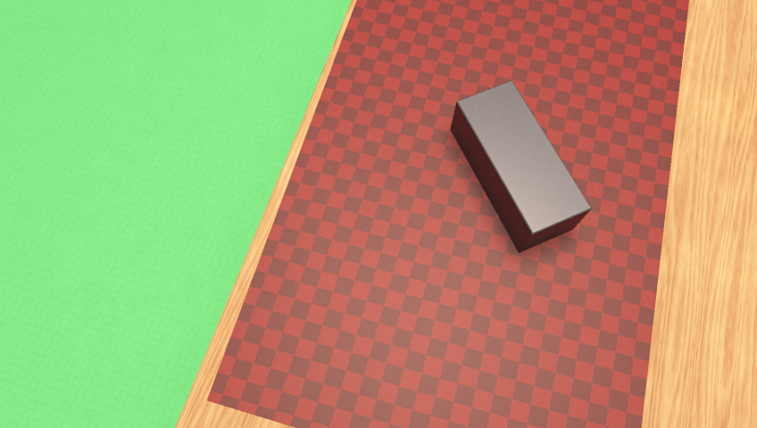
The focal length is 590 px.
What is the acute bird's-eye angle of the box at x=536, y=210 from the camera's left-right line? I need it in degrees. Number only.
66
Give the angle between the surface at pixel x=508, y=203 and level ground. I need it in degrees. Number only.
90
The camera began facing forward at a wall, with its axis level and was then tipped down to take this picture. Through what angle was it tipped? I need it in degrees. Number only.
68
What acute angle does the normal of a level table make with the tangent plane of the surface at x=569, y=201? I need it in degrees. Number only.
90
